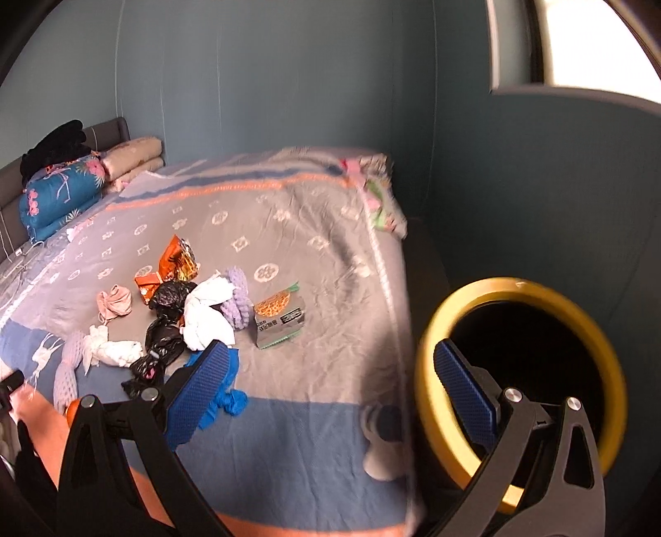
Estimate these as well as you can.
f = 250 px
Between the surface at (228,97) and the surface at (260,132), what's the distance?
Just about 0.385 meters.
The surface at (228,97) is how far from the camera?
Approximately 1.392 meters.
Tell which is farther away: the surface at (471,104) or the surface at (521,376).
The surface at (471,104) is more distant.
